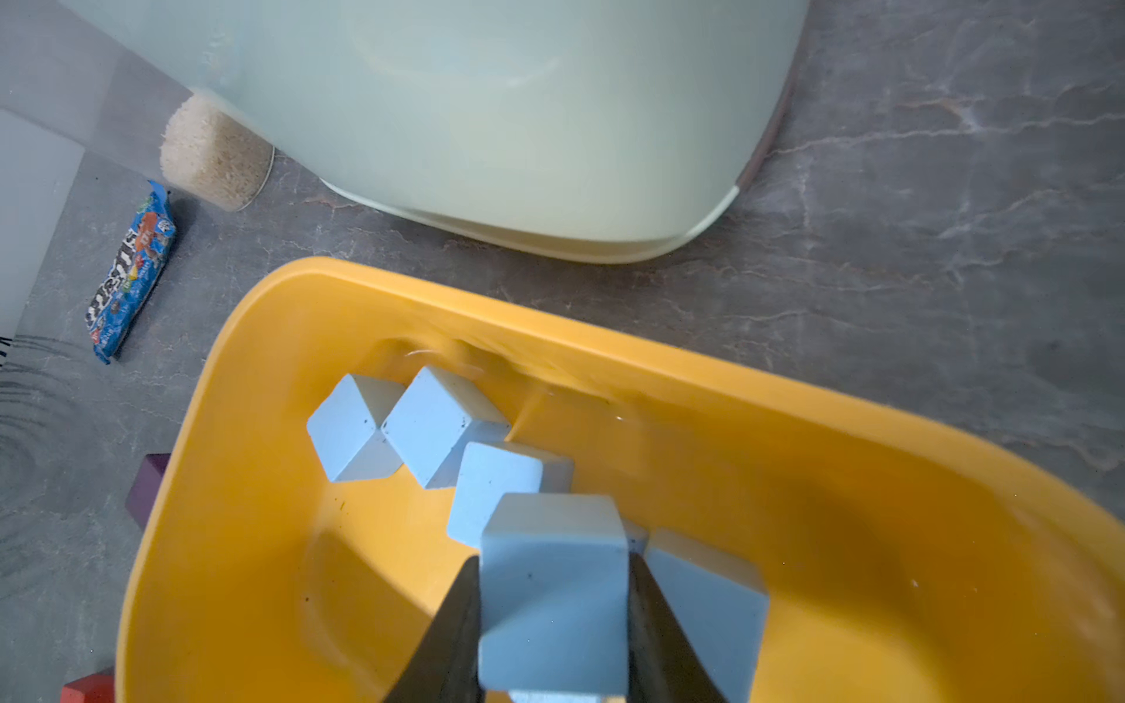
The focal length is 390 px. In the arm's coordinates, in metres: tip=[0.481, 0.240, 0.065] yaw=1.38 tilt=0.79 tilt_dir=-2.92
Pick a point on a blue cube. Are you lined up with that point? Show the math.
Blue cube: pixel (548, 620)
Going straight down, the gripper lands at: (553, 574)
Gap right in the picture ≈ 0.006 m
Gap up in the picture ≈ -0.004 m
Picture right, in the arm's axes = (cos(yaw), sin(yaw)) = (cos(1.38), sin(1.38)) = (0.190, 0.982)
Picture up, in the arm's axes = (-sin(yaw), cos(yaw)) = (-0.982, 0.190)
Move = gap right * picture right + gap up * picture up = 0.006 * (0.190, 0.982) + (-0.004) * (-0.982, 0.190) = (0.005, 0.005) m
Goal = tip + move = (0.481, 0.240) + (0.005, 0.005) = (0.486, 0.245) m
Length of the move = sqrt(0.005^2 + 0.005^2) = 0.007 m
Lined up (within 0.02 m)? 0.007 < 0.02, so yes
